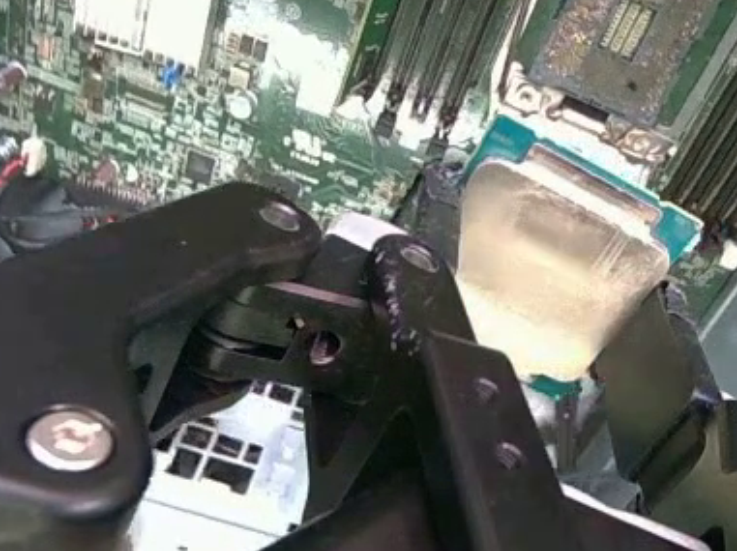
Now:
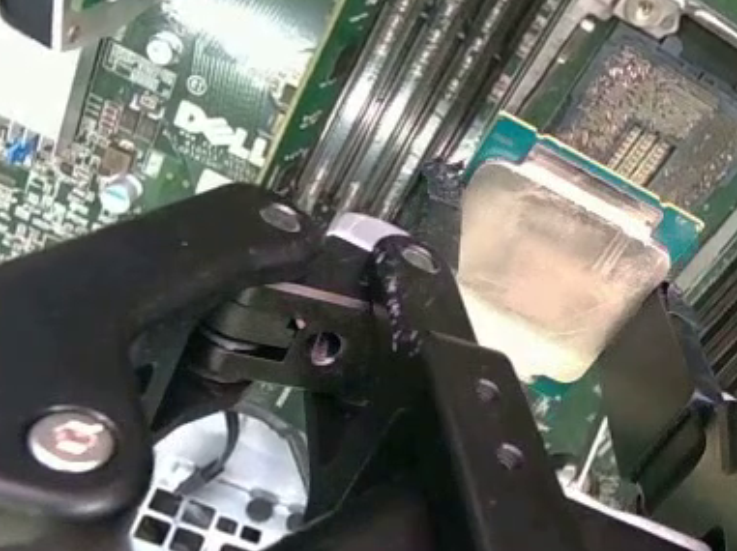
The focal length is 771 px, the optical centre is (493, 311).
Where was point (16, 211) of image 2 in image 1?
[166, 131]
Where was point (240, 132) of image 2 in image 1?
[326, 44]
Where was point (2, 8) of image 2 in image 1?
out of view
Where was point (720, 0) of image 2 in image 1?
out of view
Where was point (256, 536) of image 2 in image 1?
hidden
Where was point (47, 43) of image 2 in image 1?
out of view
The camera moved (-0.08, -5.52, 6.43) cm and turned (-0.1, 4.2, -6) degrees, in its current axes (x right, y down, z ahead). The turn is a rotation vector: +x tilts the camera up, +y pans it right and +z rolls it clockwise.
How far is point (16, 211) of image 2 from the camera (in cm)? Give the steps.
Match in image 1: (166, 131)
Lens distortion: small
Corrected for the turn = (166, 131) rotated by (0.1, -4.2, 6) degrees = (119, 86)
Shift in y = 86 − 211 = -125 px
Pixels from centre = 86 − 311 = -225 px
Depth = (focal length × move down − pixels from centre × move ahead) / shift = (771 × (-5.52) − (-225) × 6.43) / (-125) = (-4255.92 − (-1446.75)) / (-125) = -2809.17 / (-125) = 22.5 cm
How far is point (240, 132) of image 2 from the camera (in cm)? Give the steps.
Match in image 1: (326, 44)
Lens distortion: small
Corrected for the turn = (326, 44) rotated by (0.1, -4.2, 6) degrees = (295, 19)
Shift in y = 19 − 132 = -113 px
Pixels from centre = 19 − 311 = -292 px
Depth = (focal length × move down − pixels from centre × move ahead) / shift = (771 × (-5.52) − (-292) × 6.43) / (-113) = (-4255.92 − (-1877.56)) / (-113) = -2378.36 / (-113) = 21.0 cm
